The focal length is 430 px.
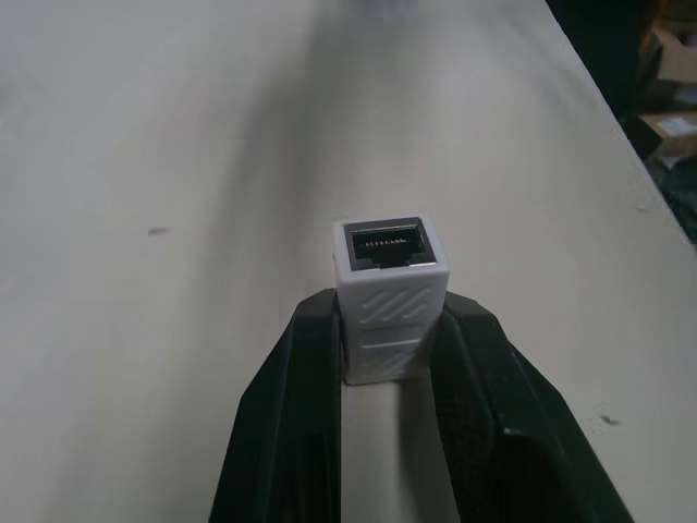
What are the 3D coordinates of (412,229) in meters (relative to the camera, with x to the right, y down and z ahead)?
(0.012, -0.006, 0.083)

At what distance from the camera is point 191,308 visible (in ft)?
0.36

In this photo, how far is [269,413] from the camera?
0.06 meters

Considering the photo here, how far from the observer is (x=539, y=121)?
0.18m

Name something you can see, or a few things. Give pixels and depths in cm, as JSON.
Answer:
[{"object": "white coupler", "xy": [390, 287], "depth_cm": 7.8}]

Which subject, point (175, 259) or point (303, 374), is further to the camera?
point (175, 259)

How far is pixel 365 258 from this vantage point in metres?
0.08

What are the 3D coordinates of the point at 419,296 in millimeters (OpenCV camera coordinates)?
(13, 6, 80)

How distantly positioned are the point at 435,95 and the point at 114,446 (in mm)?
174

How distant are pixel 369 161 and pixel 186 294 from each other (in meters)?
0.08

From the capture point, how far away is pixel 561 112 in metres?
0.19

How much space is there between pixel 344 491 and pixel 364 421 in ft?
0.05

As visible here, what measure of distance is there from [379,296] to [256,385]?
2.7 centimetres

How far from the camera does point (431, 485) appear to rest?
0.276ft

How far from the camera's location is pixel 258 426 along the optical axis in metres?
0.06

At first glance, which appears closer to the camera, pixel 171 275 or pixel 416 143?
pixel 171 275

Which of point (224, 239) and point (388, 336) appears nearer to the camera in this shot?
point (388, 336)

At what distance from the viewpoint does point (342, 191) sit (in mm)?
143
